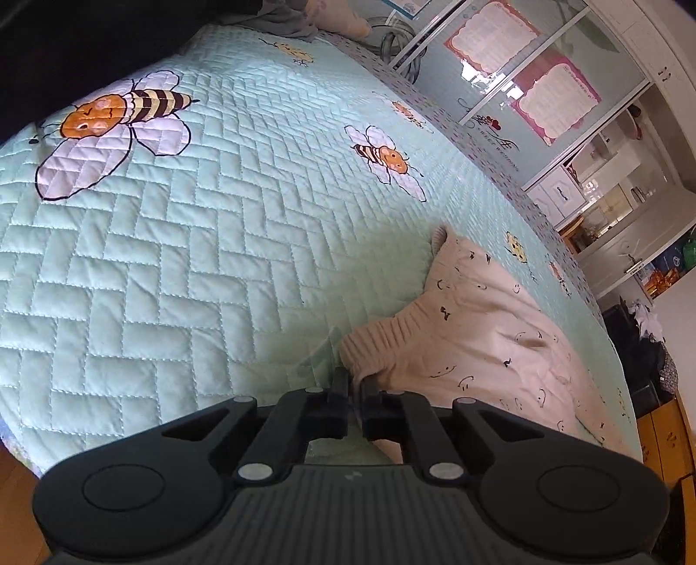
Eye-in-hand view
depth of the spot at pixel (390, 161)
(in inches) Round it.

16 inches

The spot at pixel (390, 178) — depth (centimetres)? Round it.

37 centimetres

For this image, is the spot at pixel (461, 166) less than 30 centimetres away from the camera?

No

